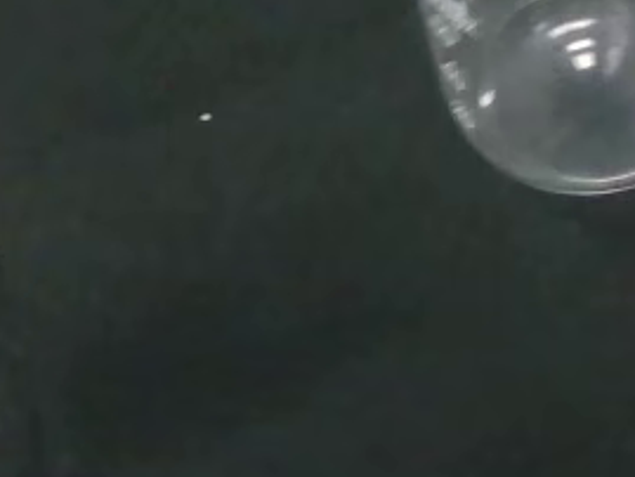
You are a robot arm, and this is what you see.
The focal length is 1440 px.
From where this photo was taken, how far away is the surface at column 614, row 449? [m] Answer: Roughly 0.224 m from the viewpoint.
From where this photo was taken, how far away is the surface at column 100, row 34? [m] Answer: Roughly 0.281 m from the viewpoint.
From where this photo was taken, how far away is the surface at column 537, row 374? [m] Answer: Roughly 0.232 m from the viewpoint.
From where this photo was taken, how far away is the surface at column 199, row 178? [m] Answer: Roughly 0.262 m from the viewpoint.
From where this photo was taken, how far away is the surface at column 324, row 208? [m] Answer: Roughly 0.254 m from the viewpoint.
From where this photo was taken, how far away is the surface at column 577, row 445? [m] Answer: Roughly 0.225 m from the viewpoint.
